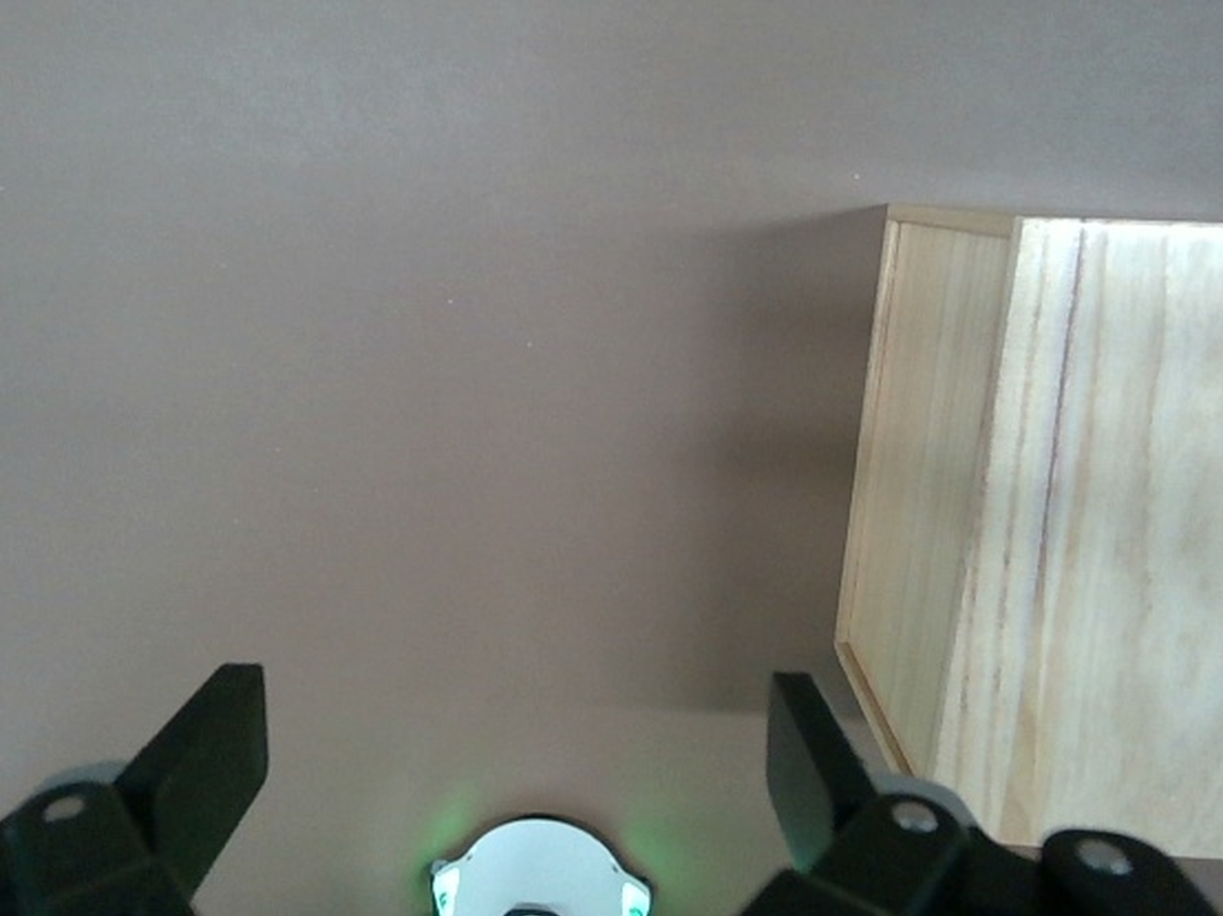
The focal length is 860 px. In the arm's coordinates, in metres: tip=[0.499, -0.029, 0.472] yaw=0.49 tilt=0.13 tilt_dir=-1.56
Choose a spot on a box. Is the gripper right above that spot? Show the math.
Box: pixel (1096, 519)
Going straight down, the gripper lands at: (597, 349)
Error right in the image ≈ 0.255 m
Error up in the image ≈ -0.057 m
Image right, in the arm's axes = (cos(yaw), sin(yaw)) = (cos(0.49), sin(0.49)) = (0.882, 0.471)
Image up, in the arm's axes = (-sin(yaw), cos(yaw)) = (-0.471, 0.882)
Move = error right × image right + error up × image up = 0.255 × (0.882, 0.471) + (-0.057) × (-0.471, 0.882) = (0.252, 0.070) m
Target = tip + move = (0.499, -0.029) + (0.252, 0.070) = (0.751, 0.041) m
Distance to move = √(0.252² + 0.070²) = 0.262 m
Lined up (within 0.02 m)? 0.262 ≥ 0.02, so no
